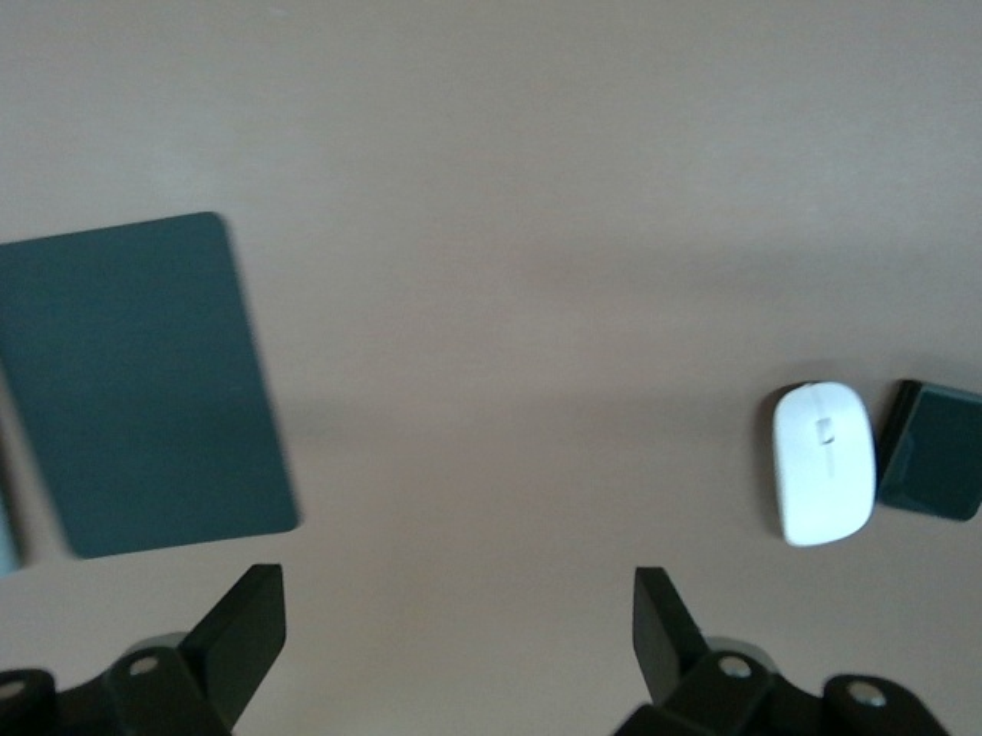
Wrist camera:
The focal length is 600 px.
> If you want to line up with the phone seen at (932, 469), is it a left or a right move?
Should be right.
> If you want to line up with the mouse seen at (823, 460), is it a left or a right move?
Should be right.
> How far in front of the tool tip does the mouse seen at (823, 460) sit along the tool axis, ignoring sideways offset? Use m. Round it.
The mouse seen at (823, 460): 0.20 meters.
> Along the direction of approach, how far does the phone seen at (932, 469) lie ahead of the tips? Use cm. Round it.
22 centimeters ahead.
